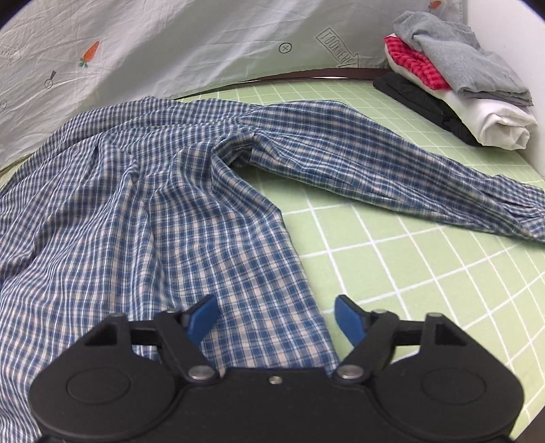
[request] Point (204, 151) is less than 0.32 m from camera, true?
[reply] yes
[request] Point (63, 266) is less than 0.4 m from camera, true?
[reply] yes
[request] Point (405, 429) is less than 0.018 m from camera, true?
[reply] no
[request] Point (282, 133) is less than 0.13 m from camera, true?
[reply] no
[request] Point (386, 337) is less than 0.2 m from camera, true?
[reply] yes
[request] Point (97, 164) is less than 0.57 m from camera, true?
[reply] yes
